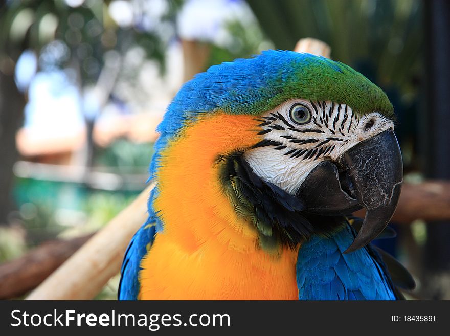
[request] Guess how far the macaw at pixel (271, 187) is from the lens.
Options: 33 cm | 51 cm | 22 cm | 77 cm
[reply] 33 cm
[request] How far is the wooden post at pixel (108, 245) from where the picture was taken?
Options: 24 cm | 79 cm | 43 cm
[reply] 43 cm
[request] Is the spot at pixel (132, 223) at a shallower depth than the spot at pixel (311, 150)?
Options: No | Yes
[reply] No
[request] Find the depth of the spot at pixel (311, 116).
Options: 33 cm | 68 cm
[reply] 33 cm
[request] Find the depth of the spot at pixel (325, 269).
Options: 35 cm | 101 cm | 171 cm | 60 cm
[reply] 35 cm
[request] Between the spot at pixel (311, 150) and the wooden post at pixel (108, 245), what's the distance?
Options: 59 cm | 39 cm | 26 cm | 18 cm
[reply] 18 cm
